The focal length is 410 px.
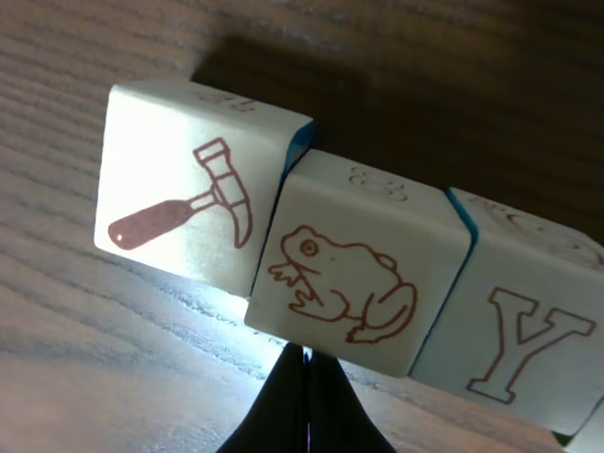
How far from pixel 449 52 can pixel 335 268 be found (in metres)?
0.05

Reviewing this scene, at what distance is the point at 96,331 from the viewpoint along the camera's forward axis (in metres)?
0.12

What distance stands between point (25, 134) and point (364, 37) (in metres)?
0.08

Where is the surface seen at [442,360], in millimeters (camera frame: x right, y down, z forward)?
(23, 22, 68)

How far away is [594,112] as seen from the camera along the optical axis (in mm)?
79

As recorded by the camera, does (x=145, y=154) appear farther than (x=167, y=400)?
No

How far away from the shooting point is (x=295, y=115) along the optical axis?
0.264ft

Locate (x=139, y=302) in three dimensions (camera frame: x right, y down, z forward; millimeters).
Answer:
(-44, 21, 110)

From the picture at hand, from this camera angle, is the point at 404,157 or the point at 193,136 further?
the point at 404,157

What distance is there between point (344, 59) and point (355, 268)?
0.04 m

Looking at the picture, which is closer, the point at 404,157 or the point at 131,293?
the point at 404,157

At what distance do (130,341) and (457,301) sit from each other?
3.60 inches

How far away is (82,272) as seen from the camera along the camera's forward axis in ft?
0.36

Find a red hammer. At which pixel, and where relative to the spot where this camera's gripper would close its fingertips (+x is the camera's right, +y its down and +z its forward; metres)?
(159,222), offset (-0.023, -0.035, -0.026)

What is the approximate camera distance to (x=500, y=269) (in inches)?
2.43

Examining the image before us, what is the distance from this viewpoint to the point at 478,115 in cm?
8.3

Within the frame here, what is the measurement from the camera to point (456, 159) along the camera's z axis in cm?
8.6

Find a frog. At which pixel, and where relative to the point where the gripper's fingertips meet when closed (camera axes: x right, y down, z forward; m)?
[347, 272], offset (0.008, -0.027, -0.030)

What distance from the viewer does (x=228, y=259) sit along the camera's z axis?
0.07 metres
